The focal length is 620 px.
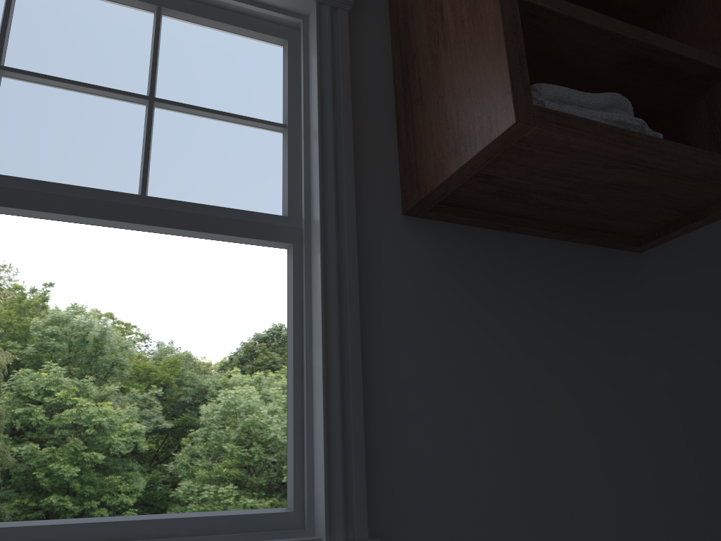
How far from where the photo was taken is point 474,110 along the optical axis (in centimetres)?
103

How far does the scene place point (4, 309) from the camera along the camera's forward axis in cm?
1239

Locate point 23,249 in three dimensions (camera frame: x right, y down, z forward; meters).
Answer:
(-7.00, -0.43, 12.98)

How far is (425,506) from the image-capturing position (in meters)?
1.06

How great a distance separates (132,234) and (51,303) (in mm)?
2273

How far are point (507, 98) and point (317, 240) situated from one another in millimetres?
402

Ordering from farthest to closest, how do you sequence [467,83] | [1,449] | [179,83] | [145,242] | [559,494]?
[145,242], [1,449], [179,83], [559,494], [467,83]

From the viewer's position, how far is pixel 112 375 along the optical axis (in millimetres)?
12724

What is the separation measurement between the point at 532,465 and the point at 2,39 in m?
1.22

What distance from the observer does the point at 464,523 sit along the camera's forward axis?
1.08m

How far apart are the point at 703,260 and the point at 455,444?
2.97 ft

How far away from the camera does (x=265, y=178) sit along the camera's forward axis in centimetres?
303

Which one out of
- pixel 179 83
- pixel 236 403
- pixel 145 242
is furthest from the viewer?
pixel 145 242

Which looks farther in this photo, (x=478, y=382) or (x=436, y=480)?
(x=478, y=382)

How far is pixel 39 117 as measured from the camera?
108 inches

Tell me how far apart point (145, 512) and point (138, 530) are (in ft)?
40.4

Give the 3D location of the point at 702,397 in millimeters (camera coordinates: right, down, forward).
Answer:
(779, 289, 1422)

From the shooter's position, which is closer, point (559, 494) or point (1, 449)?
point (559, 494)

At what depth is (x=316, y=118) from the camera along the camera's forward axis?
1.19 m

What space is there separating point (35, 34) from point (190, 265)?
38.3 feet

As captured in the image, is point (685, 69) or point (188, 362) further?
point (188, 362)

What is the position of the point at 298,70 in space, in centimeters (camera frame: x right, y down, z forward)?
(-13, -42, 132)

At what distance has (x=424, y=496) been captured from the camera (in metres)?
1.06
